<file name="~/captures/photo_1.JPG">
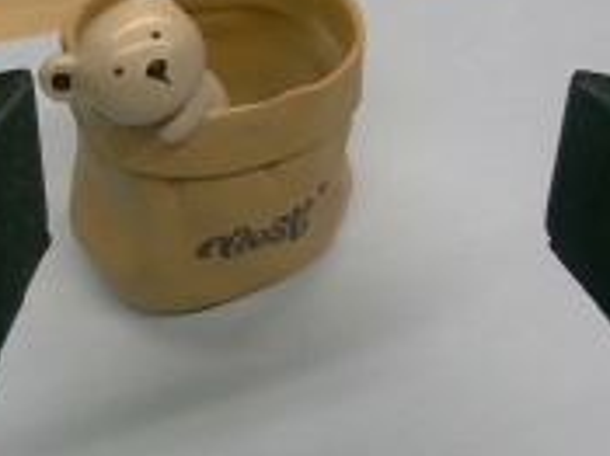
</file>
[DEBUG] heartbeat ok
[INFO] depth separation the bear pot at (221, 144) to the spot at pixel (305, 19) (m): 0.041
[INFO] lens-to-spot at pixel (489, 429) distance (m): 0.214
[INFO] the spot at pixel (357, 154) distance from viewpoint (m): 0.275
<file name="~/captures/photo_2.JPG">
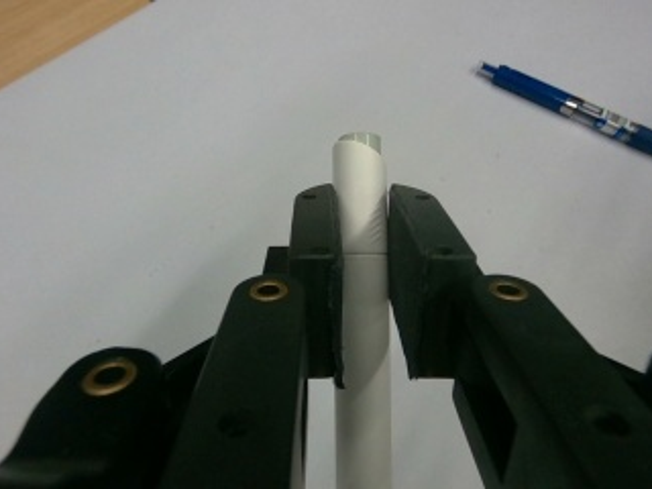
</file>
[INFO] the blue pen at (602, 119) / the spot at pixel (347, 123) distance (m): 0.147
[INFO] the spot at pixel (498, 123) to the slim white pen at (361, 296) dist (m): 0.196
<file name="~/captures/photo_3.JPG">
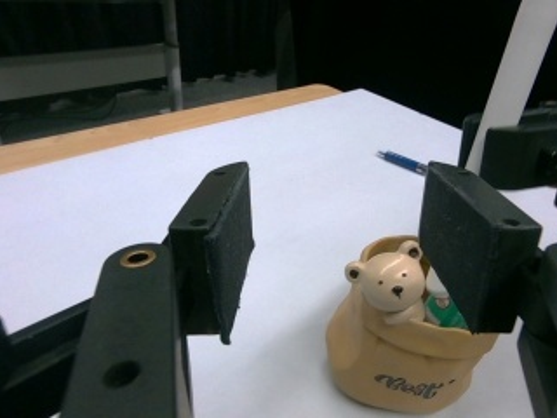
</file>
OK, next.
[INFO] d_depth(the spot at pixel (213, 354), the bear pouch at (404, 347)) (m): 0.061
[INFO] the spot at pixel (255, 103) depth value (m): 0.619
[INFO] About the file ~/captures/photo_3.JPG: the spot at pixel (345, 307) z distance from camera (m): 0.218
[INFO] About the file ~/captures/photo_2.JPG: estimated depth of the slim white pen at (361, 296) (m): 0.096
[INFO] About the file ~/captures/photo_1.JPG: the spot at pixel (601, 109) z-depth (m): 0.103
